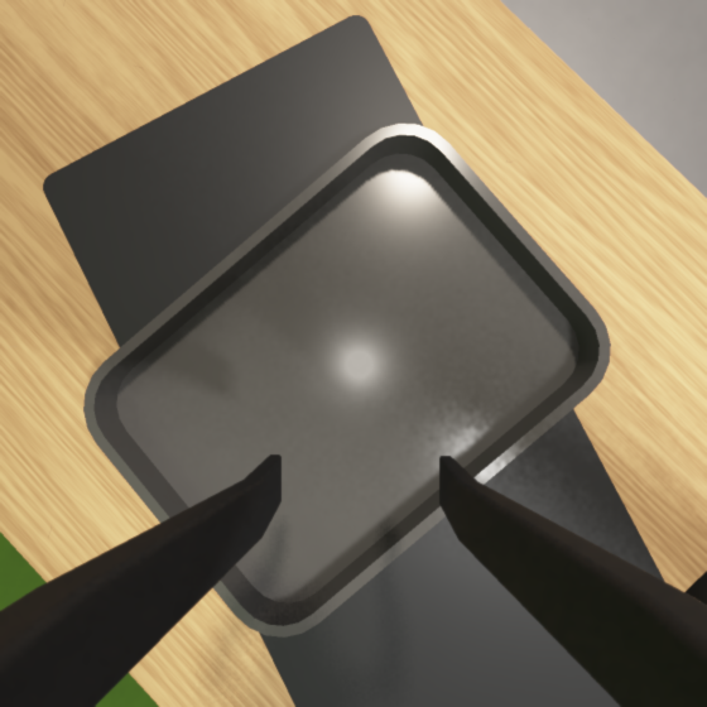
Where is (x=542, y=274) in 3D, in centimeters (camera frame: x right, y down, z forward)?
(11.9, -5.0, 22.9)

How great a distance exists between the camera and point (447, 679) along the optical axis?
242mm

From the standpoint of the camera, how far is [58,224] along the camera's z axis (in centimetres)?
25.7

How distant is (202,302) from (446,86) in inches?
8.80

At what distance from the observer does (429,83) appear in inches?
9.91

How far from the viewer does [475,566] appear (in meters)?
0.244

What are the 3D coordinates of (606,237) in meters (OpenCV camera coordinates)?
(0.172, -0.078, 0.246)

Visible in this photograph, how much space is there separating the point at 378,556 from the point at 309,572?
5.3 centimetres

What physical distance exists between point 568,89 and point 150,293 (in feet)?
1.054

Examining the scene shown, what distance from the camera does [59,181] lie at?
0.257 meters

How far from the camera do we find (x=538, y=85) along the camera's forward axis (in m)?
0.250

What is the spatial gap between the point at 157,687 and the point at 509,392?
313 millimetres

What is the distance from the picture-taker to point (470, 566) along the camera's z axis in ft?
0.799

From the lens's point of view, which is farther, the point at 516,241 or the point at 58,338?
the point at 58,338

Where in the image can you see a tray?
(350, 370)

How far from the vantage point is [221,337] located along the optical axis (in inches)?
9.78

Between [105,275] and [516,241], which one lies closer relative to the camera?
[516,241]
